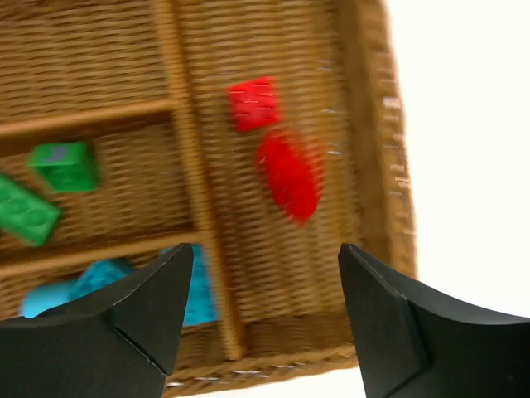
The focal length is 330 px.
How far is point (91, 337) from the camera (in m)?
0.064
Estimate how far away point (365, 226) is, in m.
0.245
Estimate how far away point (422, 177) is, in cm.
25.7
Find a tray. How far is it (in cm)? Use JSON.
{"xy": [374, 124], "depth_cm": 20.3}
